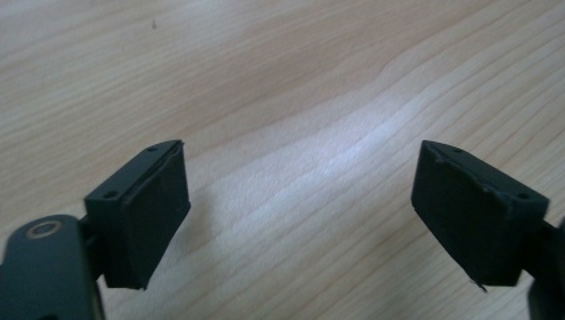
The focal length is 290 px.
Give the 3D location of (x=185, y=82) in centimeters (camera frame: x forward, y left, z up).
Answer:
(13.7, 4.6, 3.7)

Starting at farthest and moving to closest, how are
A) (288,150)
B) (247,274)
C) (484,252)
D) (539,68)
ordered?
1. (539,68)
2. (288,150)
3. (247,274)
4. (484,252)

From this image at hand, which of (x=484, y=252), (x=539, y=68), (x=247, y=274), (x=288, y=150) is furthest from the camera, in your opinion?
(x=539, y=68)

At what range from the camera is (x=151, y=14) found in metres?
0.154

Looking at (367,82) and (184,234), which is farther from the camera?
(367,82)

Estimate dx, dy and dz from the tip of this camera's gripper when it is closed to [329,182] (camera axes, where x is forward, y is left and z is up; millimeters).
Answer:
(6, -10, -2)

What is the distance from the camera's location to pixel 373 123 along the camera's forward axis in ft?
0.432

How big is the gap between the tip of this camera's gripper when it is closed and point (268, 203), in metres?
0.018

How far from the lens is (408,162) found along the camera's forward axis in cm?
12.5

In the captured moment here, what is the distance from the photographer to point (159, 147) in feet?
0.290

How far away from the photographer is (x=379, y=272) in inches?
4.19

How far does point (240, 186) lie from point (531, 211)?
90 millimetres

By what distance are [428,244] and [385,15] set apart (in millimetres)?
123

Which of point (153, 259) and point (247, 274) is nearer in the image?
point (153, 259)

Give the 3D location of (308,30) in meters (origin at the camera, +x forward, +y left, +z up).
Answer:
(0.153, -0.014, 0.069)

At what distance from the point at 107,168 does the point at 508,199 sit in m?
0.134

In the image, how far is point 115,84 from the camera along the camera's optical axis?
0.443 feet

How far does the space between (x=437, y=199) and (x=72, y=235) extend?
96mm

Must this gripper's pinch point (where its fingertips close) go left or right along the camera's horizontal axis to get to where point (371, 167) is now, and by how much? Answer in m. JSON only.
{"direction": "right", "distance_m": 0.028}

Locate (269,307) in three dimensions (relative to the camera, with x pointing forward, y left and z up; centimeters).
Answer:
(10.1, 0.4, -5.1)

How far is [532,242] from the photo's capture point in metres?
0.064

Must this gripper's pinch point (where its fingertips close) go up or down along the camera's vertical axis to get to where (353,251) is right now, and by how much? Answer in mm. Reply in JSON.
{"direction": "down", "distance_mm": 27}

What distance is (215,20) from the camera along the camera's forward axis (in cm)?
15.4

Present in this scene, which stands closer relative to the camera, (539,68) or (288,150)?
(288,150)

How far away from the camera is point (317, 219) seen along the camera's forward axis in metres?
0.113

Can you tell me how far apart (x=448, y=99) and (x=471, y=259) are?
0.296ft

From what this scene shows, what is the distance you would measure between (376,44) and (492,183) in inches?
4.13
